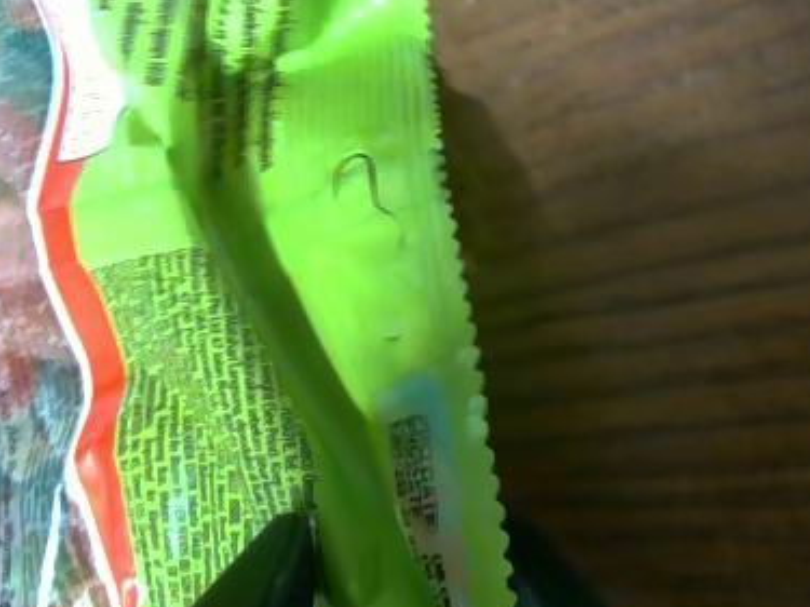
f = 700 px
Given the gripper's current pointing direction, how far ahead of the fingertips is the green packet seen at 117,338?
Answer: Approx. 2.6 centimeters
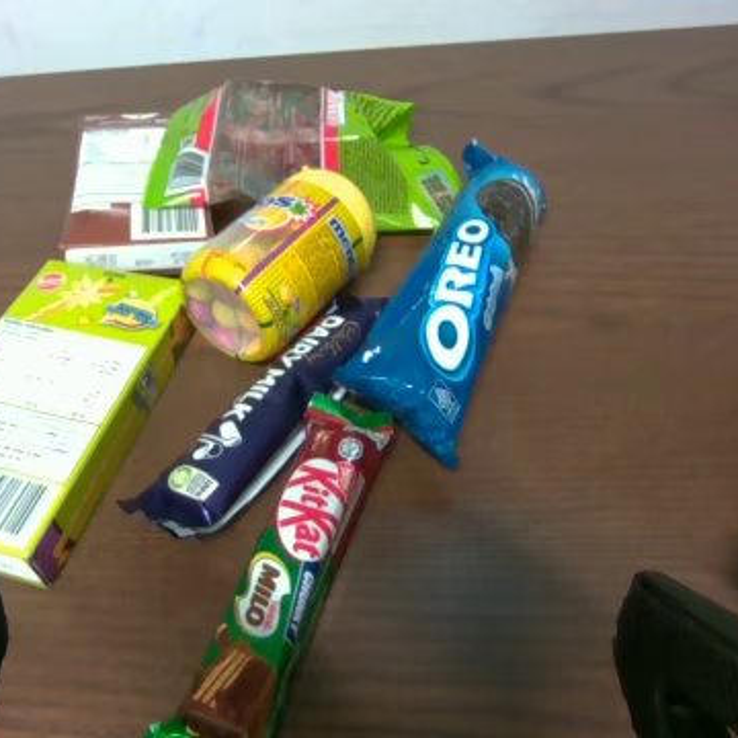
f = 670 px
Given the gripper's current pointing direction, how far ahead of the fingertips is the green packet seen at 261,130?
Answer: Approx. 34.7 centimeters
